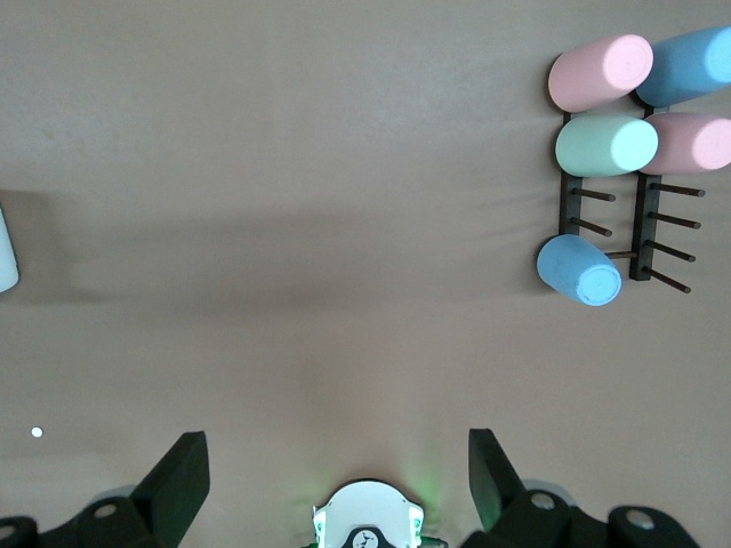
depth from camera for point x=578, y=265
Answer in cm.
It's about 52.8 cm away.
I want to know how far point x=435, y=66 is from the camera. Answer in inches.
Depth: 22.0 in.
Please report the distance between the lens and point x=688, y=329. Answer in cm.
It's 66.2 cm away.
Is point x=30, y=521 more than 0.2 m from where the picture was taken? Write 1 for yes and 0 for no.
0
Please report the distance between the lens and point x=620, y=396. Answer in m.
It's about 0.697 m away.
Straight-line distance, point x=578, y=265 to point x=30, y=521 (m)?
My estimate is 0.544 m.
